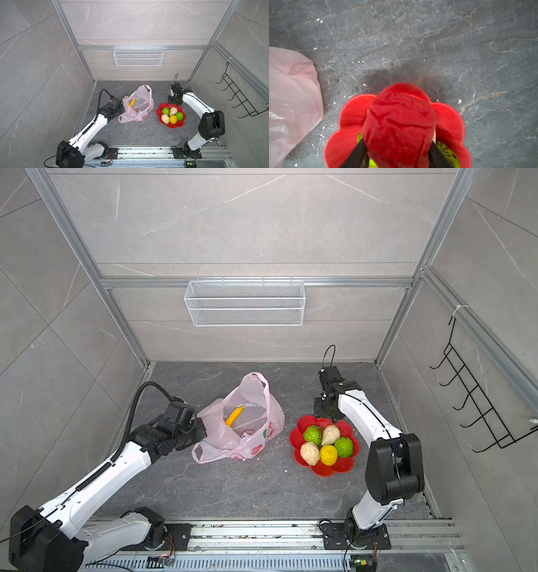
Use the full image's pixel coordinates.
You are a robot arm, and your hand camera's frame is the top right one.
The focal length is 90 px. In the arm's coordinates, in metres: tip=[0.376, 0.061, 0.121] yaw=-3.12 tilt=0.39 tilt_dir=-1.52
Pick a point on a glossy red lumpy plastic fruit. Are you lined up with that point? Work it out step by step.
Glossy red lumpy plastic fruit: pixel (400, 123)
Spot straight below the gripper: (396, 137)
Error right in the image ≈ 0.003 m
Error up in the image ≈ 0.024 m
Image right, in the arm's axes = (cos(yaw), sin(yaw)) = (cos(-3.12), sin(-3.12)) = (-1.000, -0.022)
Image up, in the arm's axes = (-sin(yaw), cos(yaw)) = (0.022, -1.000)
Move = error right × image right + error up × image up = 0.003 × (-1.000, -0.022) + 0.024 × (0.022, -1.000) = (-0.002, -0.024) m
Goal = tip + move = (0.376, 0.061) + (-0.002, -0.024) = (0.374, 0.037) m
Distance to move = √((-0.002)² + (-0.024)²) = 0.024 m
Lined up (within 0.02 m)? 0.024 ≥ 0.02, so no
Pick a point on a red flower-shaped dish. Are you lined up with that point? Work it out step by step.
Red flower-shaped dish: pixel (350, 113)
Spot straight below the gripper: (396, 137)
Error right in the image ≈ -0.083 m
Error up in the image ≈ -0.004 m
Image right, in the arm's axes = (cos(yaw), sin(yaw)) = (cos(-3.12), sin(-3.12)) = (-1.000, -0.022)
Image up, in the arm's axes = (-sin(yaw), cos(yaw)) = (0.022, -1.000)
Move = error right × image right + error up × image up = -0.083 × (-1.000, -0.022) + (-0.004) × (0.022, -1.000) = (0.083, 0.006) m
Goal = tip + move = (0.376, 0.061) + (0.083, 0.006) = (0.459, 0.067) m
Distance to move = √(0.083² + 0.006²) = 0.083 m
Lined up (within 0.02 m)? 0.083 ≥ 0.02, so no
